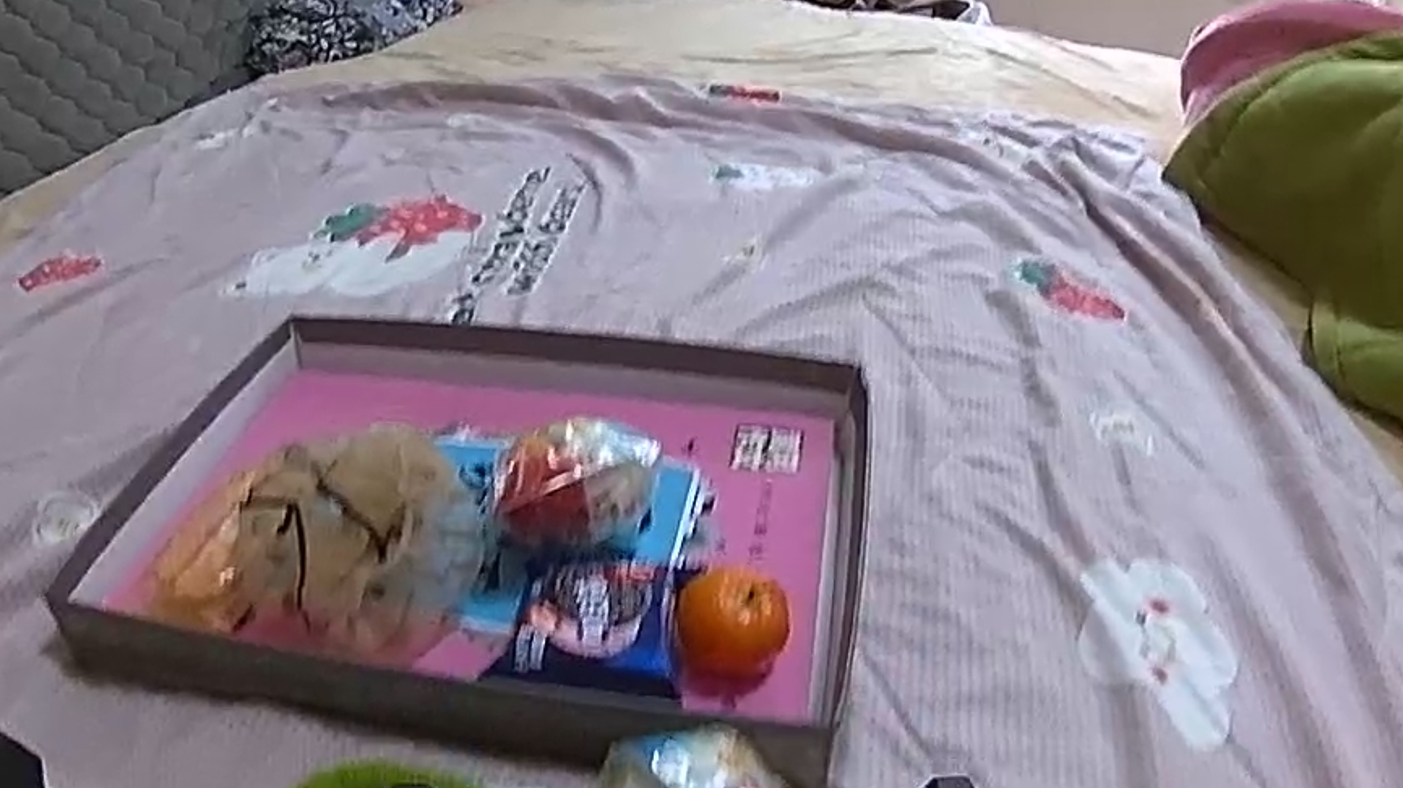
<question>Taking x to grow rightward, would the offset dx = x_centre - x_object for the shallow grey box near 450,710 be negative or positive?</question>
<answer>positive</answer>
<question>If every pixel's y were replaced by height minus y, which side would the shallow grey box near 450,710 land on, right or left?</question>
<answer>left</answer>
